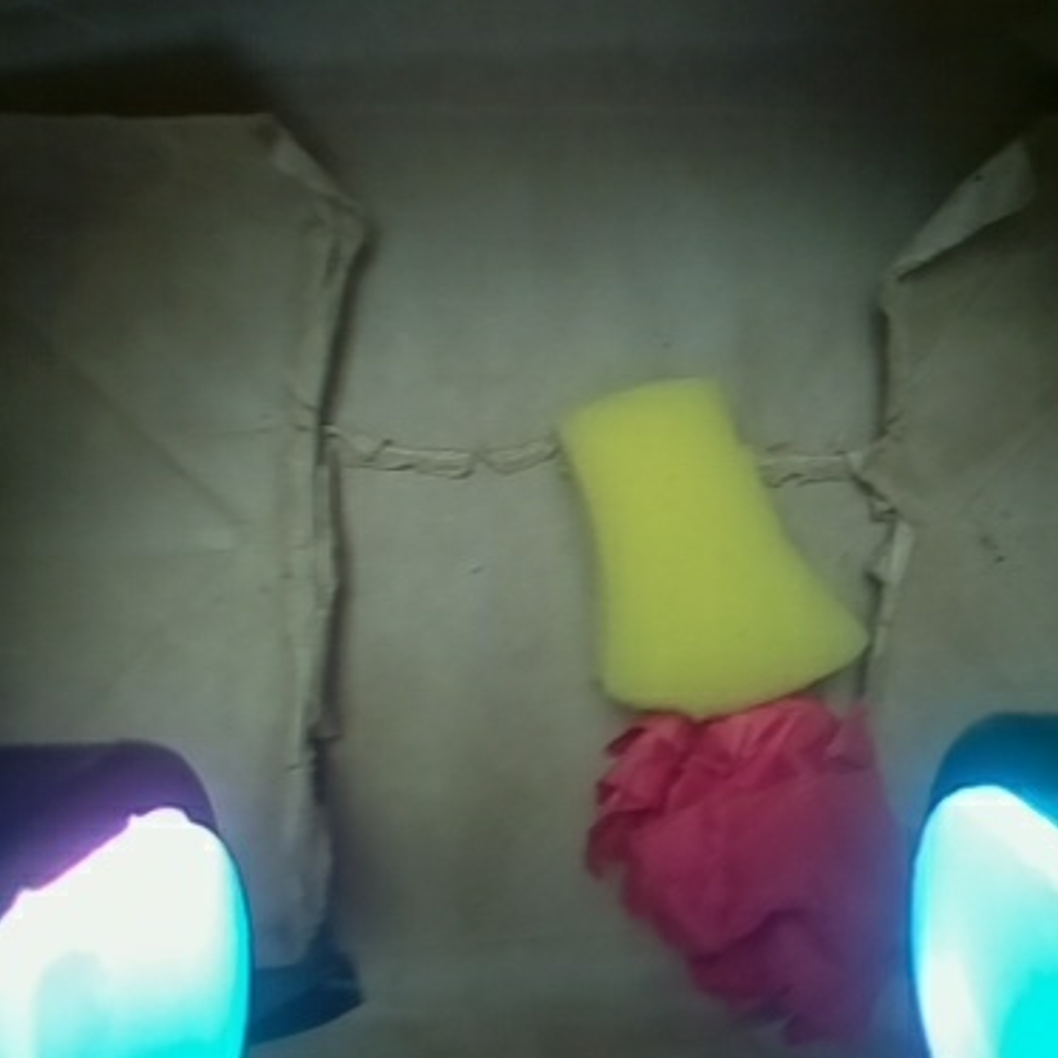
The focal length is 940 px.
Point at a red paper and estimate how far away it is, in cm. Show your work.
Location: (750, 832)
Endpoints: (737, 713), (752, 1013)
Size in pixels = √((752 − 737)² + (1013 − 713)²) = 300 px
True size ≈ 4.3 cm
Distance from the camera = focal length × true size / size in pixels = 940 × 4.3 / 300 = 13.5 cm
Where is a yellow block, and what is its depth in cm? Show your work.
Location: (719, 619)
Endpoints: (597, 400), (757, 700)
Size in pixels = √((757 − 597)² + (700 − 400)²) = 340 px
True size ≈ 5.3 cm
Distance from the camera = focal length × true size / size in pixels = 940 × 5.3 / 340 = 14.7 cm
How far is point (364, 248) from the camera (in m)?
0.164
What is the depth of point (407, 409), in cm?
16.5
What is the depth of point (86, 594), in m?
0.159
